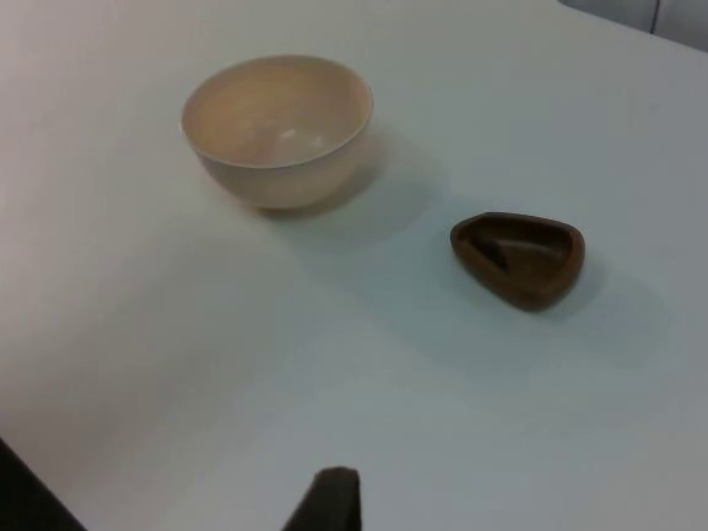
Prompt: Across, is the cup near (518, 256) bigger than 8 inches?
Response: No

